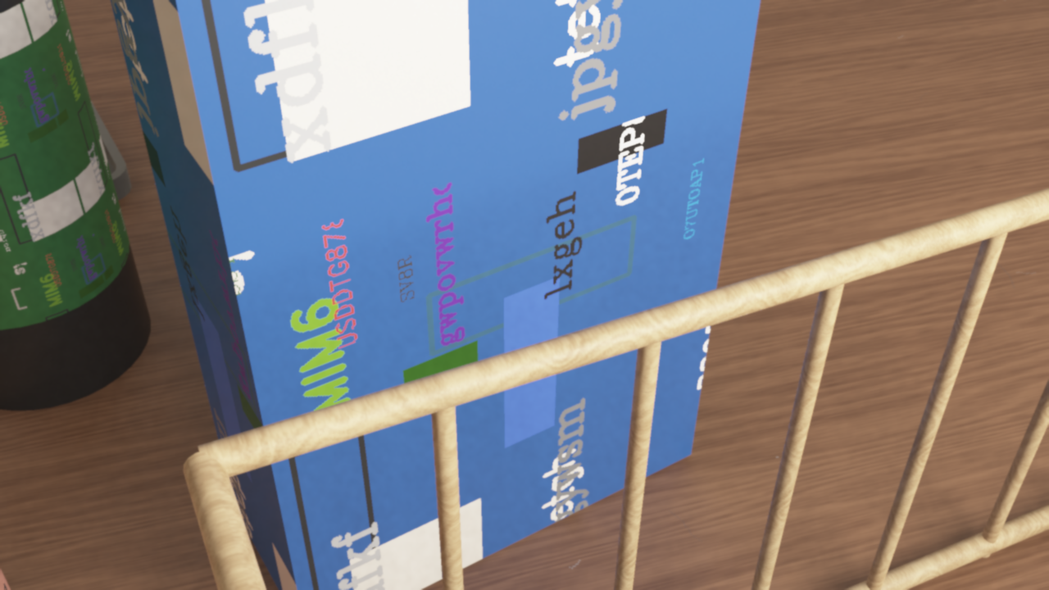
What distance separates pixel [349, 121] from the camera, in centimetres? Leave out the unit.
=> 24.5
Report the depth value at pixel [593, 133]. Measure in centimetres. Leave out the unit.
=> 28.7
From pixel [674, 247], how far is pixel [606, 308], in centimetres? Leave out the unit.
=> 2.6
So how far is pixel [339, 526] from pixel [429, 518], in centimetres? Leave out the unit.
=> 3.1
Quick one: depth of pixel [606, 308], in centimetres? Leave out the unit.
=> 33.0
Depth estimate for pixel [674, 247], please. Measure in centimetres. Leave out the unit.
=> 33.1
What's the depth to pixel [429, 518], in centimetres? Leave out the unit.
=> 34.2
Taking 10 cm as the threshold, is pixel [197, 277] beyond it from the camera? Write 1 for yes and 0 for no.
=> 1
